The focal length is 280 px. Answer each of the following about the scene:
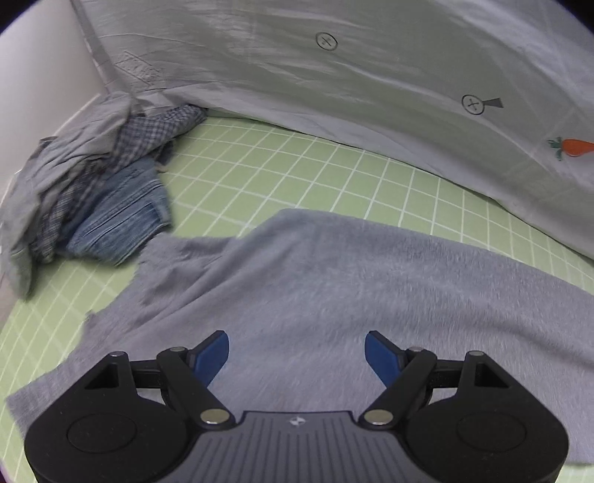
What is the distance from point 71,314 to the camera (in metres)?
0.247

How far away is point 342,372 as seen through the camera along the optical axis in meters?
0.206

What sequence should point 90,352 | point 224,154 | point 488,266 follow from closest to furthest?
point 90,352
point 488,266
point 224,154

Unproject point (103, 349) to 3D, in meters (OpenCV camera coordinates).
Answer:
(-0.179, 0.074, 0.205)

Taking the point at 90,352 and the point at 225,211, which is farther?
the point at 225,211

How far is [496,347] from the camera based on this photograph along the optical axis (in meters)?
0.210

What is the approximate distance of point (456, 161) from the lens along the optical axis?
306 millimetres

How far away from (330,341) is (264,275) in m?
0.082

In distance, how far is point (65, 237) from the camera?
0.271m

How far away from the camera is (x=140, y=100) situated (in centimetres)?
43.3

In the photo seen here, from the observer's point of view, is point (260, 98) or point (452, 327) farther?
point (260, 98)

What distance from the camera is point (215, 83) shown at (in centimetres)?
39.4

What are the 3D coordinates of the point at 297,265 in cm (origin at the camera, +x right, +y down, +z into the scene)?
(0.1, -0.4, 25.5)

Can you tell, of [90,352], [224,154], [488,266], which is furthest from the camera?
[224,154]

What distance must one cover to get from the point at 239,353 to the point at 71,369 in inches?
7.33

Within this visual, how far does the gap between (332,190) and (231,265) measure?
0.510 feet

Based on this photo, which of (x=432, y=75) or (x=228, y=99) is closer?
(x=432, y=75)

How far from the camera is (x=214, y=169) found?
0.359m

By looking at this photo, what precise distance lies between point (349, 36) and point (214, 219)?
0.910 feet

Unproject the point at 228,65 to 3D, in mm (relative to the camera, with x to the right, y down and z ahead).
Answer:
(-110, -332, 352)

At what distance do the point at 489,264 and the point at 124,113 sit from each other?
1.646 ft

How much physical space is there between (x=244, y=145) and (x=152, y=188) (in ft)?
0.516

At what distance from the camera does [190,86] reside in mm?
414
